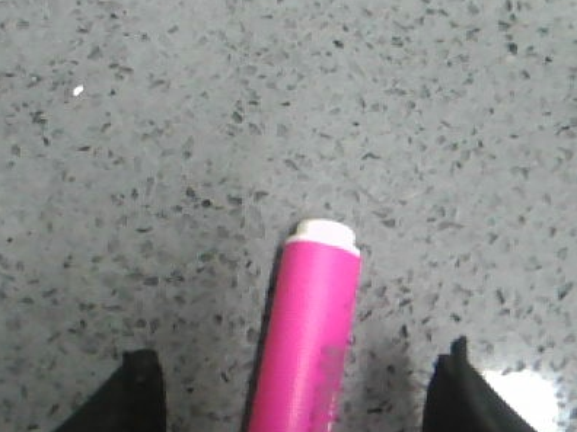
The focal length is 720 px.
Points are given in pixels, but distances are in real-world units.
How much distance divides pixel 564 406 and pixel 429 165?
5.5 centimetres

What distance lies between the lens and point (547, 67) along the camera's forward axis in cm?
16.0

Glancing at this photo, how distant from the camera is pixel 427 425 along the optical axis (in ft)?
0.367

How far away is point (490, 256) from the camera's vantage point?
0.149m

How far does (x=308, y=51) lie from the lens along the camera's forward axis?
0.538 feet

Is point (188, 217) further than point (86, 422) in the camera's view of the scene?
Yes

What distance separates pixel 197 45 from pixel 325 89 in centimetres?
3.2

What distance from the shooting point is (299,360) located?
0.430ft

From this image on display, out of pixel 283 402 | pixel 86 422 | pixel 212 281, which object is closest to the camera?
pixel 86 422

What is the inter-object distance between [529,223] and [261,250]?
0.185 feet

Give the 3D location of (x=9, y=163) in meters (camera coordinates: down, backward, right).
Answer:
(-0.012, -0.159, -0.061)

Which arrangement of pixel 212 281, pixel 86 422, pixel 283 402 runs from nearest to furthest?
pixel 86 422, pixel 283 402, pixel 212 281

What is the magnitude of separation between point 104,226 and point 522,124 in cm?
9.3

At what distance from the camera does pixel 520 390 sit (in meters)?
0.140

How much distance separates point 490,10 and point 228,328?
0.094 meters

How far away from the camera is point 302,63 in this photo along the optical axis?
0.163 metres

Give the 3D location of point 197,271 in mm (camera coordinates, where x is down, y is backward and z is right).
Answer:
(12, -151, -19)

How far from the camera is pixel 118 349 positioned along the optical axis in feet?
0.480

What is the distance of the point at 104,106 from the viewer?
16.2cm

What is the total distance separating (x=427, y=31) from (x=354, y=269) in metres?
0.062

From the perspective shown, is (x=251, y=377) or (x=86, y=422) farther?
(x=251, y=377)

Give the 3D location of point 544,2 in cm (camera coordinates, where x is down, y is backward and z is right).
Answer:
(-5.0, -16.5, 5.9)

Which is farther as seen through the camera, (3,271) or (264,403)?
(3,271)
